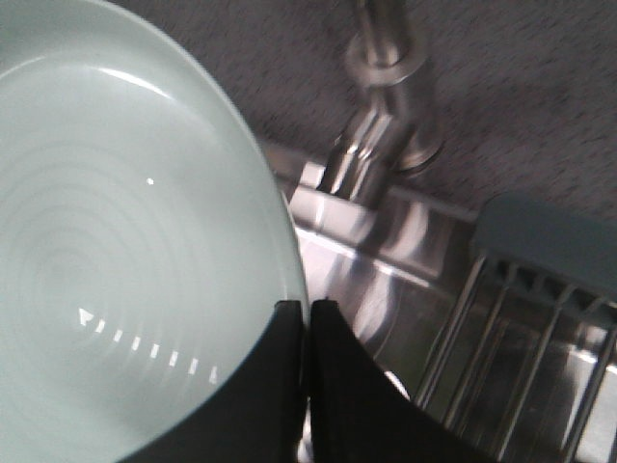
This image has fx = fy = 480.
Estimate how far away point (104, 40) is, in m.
0.147
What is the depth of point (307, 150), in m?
0.359
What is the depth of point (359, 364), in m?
0.087
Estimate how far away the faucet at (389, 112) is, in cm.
24.9
